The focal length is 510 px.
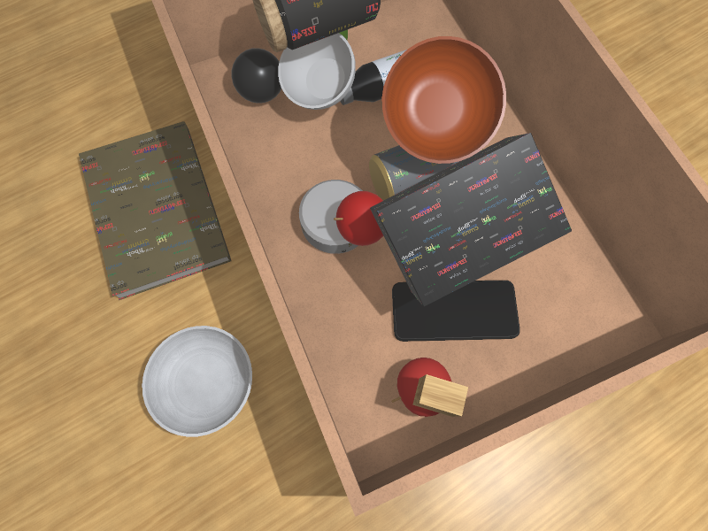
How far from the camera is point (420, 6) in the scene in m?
0.748

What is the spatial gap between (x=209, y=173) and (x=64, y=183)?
18.2cm

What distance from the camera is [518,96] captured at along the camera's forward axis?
26.50 inches

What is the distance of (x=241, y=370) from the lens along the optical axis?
1.843 feet

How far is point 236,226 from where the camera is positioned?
2.071ft

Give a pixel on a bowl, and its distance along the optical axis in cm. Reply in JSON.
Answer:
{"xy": [196, 380], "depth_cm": 56.4}

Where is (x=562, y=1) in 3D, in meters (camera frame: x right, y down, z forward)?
(0.217, -0.276, 0.536)

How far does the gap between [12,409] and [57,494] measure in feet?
0.349

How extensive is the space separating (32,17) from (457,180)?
678 millimetres

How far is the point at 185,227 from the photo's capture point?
2.002 feet

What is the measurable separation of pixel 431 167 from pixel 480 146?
6.9cm

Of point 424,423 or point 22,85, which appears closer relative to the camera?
point 424,423

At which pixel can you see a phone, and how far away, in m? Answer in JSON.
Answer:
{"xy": [457, 313], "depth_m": 0.585}

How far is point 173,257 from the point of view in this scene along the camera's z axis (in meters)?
0.597

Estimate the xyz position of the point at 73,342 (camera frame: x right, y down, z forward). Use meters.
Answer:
(-0.317, 0.088, 0.581)

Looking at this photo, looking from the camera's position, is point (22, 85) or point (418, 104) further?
point (22, 85)

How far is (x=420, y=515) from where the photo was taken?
525 millimetres

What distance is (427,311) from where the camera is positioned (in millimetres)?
585

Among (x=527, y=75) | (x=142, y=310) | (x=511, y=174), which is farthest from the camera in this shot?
(x=527, y=75)
